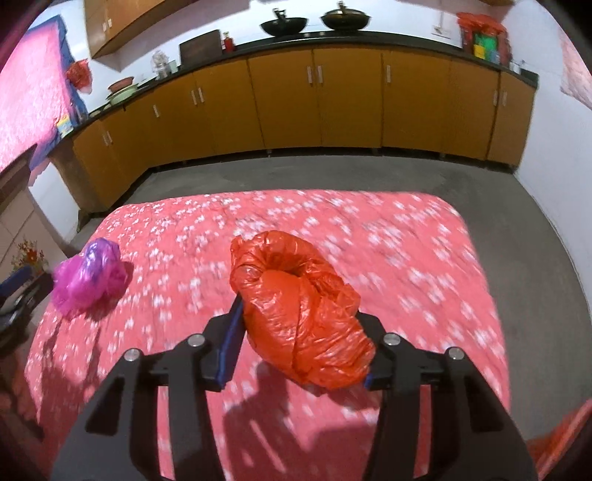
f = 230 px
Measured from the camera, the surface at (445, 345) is 11.7 cm away.
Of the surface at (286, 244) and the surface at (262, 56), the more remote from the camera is the surface at (262, 56).
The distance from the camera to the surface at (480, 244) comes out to 73.8 cm.
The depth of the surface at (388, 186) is 108.3 cm.
